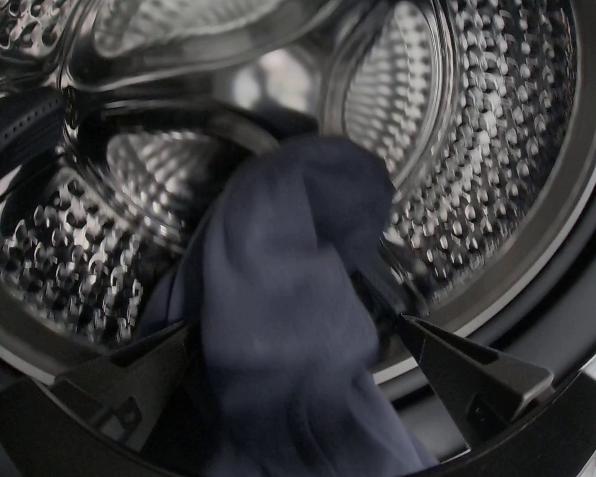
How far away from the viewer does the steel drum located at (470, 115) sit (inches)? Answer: It's roughly 7.4 in from the lens.
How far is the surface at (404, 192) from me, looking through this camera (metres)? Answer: About 0.288 m.
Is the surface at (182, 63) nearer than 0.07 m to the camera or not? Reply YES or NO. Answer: NO
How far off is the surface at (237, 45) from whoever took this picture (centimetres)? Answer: The depth is 11.9 cm.
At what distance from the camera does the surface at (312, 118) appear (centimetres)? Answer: 18.0 cm from the camera.
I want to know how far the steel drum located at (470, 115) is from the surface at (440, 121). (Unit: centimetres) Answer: roughly 4.8 cm
